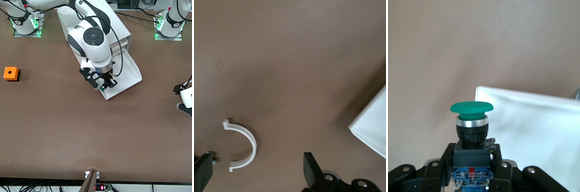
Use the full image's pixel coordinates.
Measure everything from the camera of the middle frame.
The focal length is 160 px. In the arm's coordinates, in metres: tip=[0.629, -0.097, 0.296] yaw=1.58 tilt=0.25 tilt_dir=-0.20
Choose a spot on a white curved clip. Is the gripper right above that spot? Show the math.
White curved clip: at (254, 145)
Going straight down, the gripper lands at: (270, 84)
Error right in the image ≈ -0.053 m
Error up in the image ≈ -0.195 m
Image right, in the arm's axes = (cos(yaw), sin(yaw)) = (cos(1.58), sin(1.58)) = (-0.009, 1.000)
Image up, in the arm's axes = (-sin(yaw), cos(yaw)) = (-1.000, -0.009)
Move = error right × image right + error up × image up = -0.053 × (-0.009, 1.000) + (-0.195) × (-1.000, -0.009) = (0.195, -0.051) m
Target = tip + move = (0.629, -0.097) + (0.195, -0.051) = (0.824, -0.148) m
Length of the move = √(0.195² + (-0.051)²) = 0.202 m
Lined up (within 0.02 m)? 0.202 ≥ 0.02, so no
